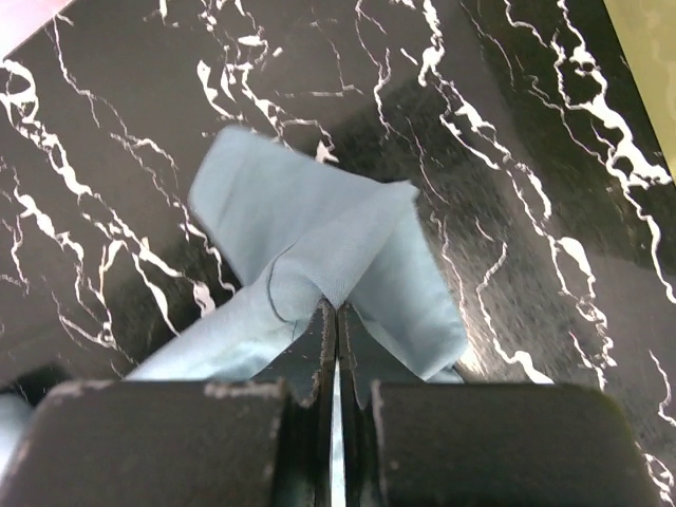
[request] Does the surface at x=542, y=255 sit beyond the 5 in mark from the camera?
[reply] Yes.
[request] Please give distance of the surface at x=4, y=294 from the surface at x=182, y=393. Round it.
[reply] 12 in.
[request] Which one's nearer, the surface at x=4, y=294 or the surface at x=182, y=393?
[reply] The surface at x=182, y=393.
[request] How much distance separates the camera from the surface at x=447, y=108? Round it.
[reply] 9 in.
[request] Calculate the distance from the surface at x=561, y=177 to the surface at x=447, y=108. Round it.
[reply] 3 in.
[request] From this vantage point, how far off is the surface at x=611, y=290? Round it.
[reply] 10 in.
